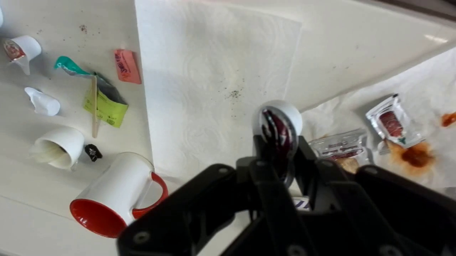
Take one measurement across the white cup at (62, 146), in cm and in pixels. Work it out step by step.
Physical size ≈ 6.0 cm
Edge pixels: (49, 132), (76, 160)
Size in the image = √((76 - 49)² + (160 - 132)²) = 39 px
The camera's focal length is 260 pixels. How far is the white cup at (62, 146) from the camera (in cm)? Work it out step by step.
Distance = focal length · physical size / size in the image = 260 · 6.0 / 39 = 40.0 cm
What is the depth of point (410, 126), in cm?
30.0
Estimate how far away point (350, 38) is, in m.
0.262
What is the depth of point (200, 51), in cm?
30.2
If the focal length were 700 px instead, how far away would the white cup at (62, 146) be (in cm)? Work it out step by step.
Distance = focal length · physical size / size in the image = 700 · 6.0 / 39 = 107.7 cm
